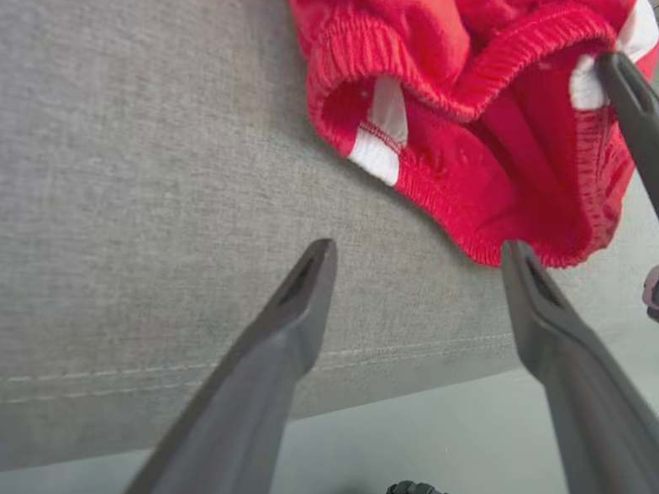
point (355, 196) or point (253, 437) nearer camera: Point (253, 437)
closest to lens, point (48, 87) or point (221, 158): Point (48, 87)
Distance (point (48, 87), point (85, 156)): 18 mm
